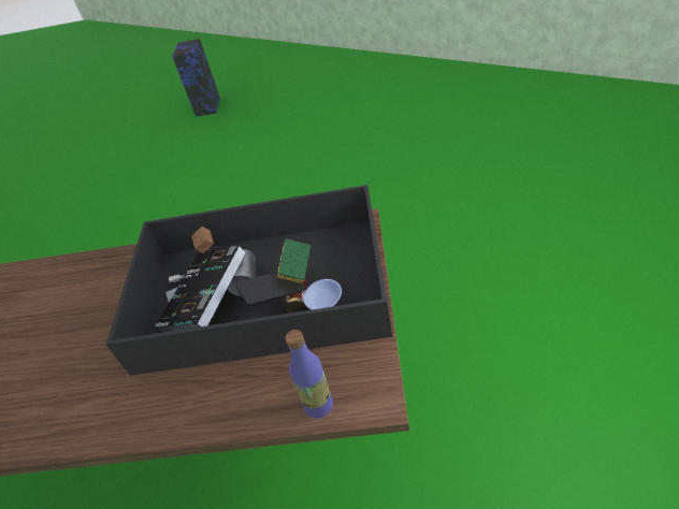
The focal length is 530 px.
Camera distance of the spot at pixel 307,285 in feet? Number only. -> 4.3
Range to the sponge at 293,261 in feet? Number only. -> 4.1
Would you say the spot at pixel 666,451 or the phone at 266,288 is farther from the camera? -> spot at pixel 666,451
The block at 202,240 — depth in feet? Number only. -> 4.4
Can you tell if the spot at pixel 387,229 is closer to the camera than the bowl at 322,294? Reply YES or NO. -> NO
Can you tell how far the spot at pixel 208,295 is from the camera in feet? Number only. -> 4.0
